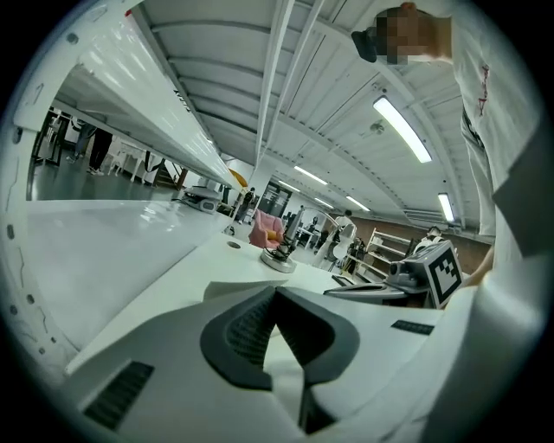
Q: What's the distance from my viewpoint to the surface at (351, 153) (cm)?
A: 253.5 centimetres.
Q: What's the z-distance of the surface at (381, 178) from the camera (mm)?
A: 2765 millimetres.
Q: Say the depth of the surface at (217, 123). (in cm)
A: 86.3 centimetres.
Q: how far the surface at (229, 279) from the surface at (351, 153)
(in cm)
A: 332.3 centimetres.
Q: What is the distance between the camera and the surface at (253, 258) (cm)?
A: 46.0 centimetres.
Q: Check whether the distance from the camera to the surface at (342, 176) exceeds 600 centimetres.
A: No.
